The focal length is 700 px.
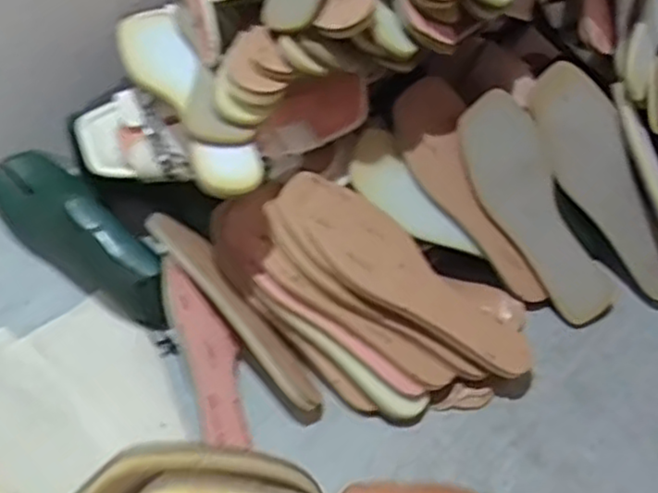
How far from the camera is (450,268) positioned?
684 millimetres

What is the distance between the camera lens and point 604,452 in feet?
1.96

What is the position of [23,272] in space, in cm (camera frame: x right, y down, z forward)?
(-30.1, 2.5, 75.3)

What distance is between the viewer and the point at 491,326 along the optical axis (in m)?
0.63

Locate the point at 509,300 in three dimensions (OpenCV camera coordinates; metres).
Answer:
(0.174, 0.052, 0.665)

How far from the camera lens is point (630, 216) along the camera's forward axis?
65.0 centimetres

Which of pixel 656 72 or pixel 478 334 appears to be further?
pixel 656 72

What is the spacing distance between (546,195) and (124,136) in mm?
406

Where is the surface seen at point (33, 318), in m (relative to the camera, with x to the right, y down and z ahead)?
(-0.273, 0.067, 0.706)

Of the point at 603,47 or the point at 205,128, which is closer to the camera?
the point at 205,128

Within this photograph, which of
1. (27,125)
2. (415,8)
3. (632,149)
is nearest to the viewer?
(415,8)

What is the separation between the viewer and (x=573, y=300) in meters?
0.67

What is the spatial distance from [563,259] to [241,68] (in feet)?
1.15

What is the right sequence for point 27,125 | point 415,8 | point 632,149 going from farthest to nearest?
point 27,125, point 632,149, point 415,8

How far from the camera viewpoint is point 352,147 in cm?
67.5

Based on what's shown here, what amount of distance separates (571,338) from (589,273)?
0.07 m

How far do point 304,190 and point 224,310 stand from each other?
0.13m

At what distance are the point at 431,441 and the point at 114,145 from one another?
40.0 centimetres

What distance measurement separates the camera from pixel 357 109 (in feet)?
2.14

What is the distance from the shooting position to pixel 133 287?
64.9 centimetres

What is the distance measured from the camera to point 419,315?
60.7 cm

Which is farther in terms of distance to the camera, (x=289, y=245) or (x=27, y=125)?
(x=27, y=125)

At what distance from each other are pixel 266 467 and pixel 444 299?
34.9 centimetres
